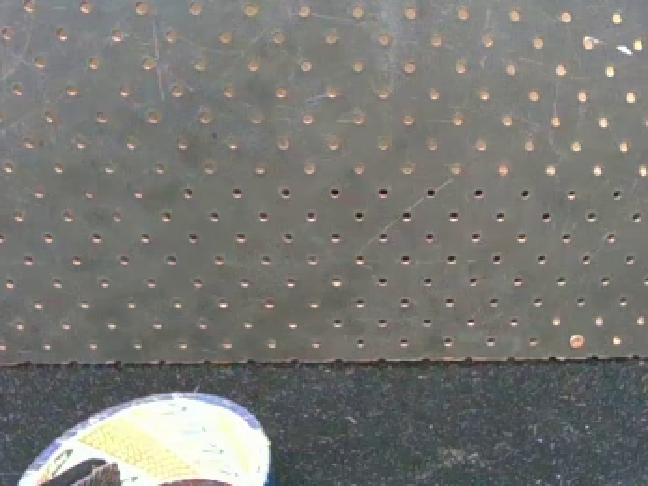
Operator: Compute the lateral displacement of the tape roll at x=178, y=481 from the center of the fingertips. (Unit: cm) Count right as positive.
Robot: -11.0
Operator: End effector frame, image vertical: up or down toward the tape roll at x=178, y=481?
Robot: down
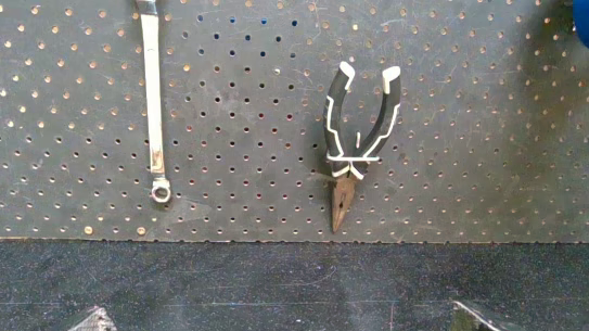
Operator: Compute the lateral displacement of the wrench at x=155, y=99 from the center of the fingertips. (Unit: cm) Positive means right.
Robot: -11.1
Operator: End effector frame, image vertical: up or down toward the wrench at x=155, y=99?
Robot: up
